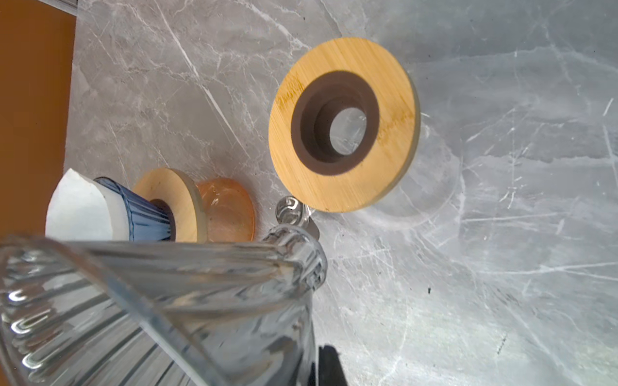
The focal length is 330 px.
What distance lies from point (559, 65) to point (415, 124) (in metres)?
0.154

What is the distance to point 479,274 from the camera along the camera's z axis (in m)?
0.262

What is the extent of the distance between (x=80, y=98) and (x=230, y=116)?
0.418m

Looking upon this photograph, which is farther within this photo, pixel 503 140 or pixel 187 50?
pixel 187 50

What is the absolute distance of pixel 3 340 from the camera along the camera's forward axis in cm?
10.8

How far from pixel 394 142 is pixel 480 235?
5.40 inches

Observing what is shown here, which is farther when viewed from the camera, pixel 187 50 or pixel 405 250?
pixel 187 50

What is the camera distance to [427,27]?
0.287 meters

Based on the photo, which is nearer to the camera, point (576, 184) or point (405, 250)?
point (576, 184)

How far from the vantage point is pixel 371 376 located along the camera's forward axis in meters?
0.308

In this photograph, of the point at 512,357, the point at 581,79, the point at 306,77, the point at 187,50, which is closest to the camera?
the point at 306,77

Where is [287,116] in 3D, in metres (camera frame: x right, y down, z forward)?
(-0.014, -0.048, 0.215)

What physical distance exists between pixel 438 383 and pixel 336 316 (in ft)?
0.331

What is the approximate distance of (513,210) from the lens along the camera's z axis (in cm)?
25.0

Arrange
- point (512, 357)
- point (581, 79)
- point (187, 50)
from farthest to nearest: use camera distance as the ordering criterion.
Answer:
point (187, 50) → point (512, 357) → point (581, 79)

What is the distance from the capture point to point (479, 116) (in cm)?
26.4

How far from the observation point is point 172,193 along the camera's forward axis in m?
0.311

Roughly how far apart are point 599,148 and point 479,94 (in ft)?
0.287

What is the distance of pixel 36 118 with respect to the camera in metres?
0.654

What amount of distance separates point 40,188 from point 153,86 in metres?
0.369

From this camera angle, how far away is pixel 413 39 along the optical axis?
29.4 cm

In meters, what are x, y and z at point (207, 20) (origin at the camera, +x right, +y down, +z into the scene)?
(-0.142, -0.227, 0.448)

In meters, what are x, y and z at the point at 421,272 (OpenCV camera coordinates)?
(0.097, 0.064, 0.286)
